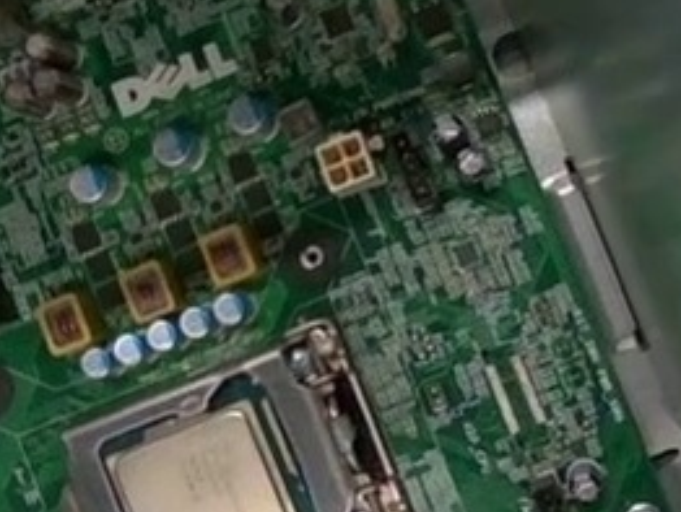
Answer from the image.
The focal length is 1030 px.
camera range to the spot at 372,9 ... 8.6 inches
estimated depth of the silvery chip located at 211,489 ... 8.5 inches
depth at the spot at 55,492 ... 9.0 inches
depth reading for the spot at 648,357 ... 8.4 inches
